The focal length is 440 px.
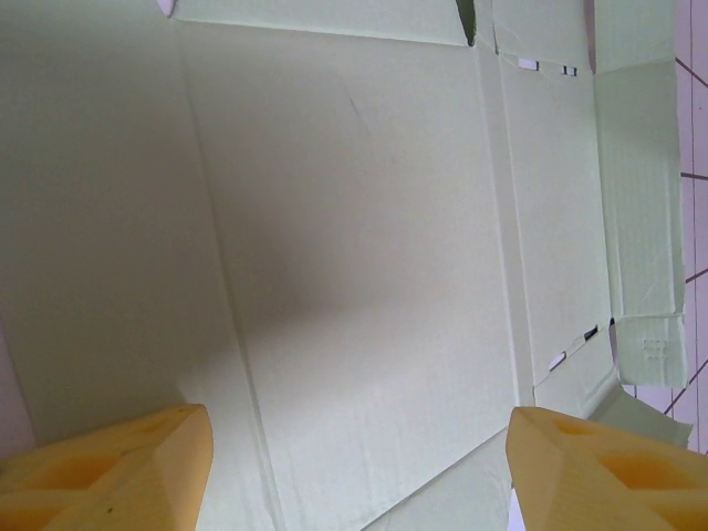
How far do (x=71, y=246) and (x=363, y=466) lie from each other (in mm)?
98

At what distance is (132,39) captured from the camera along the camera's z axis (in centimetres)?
8.8

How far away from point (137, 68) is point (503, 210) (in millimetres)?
145

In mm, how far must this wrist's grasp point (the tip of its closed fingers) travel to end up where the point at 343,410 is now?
33

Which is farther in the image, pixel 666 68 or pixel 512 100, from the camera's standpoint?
pixel 666 68

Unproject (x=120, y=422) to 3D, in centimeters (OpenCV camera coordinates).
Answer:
(-4.6, 3.1, 8.7)

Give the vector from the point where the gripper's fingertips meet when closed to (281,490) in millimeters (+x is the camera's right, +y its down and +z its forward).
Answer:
(-19, 23, 18)

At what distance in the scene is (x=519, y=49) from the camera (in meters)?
0.193

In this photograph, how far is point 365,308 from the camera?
13.1 centimetres

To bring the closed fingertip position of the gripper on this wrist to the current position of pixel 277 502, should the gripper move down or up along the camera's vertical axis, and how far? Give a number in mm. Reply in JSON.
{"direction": "down", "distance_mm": 26}

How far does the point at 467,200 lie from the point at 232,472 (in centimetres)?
12.2

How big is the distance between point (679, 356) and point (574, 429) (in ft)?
0.842

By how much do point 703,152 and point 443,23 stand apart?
0.453 metres

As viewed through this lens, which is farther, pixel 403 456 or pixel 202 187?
pixel 403 456

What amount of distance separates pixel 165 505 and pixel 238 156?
2.89 inches

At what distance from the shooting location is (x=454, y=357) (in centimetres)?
16.1

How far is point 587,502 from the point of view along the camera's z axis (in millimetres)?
64

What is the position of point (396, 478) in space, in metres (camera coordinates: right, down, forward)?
(0.014, 0.068, 0.141)

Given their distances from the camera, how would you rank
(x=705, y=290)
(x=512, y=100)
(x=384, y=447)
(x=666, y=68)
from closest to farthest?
(x=384, y=447) → (x=512, y=100) → (x=666, y=68) → (x=705, y=290)

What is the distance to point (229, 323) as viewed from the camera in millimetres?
102

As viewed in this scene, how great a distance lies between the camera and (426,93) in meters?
0.150

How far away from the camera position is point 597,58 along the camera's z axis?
252 millimetres

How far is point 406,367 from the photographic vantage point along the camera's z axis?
14.4 cm

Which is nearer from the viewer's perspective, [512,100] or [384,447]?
[384,447]

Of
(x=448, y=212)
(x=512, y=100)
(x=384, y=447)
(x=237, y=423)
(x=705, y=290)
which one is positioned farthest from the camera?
(x=705, y=290)

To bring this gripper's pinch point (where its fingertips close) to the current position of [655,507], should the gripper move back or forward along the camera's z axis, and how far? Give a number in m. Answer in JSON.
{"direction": "back", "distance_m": 0.036}

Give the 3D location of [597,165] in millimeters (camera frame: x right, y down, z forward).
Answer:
(146, -61, 258)
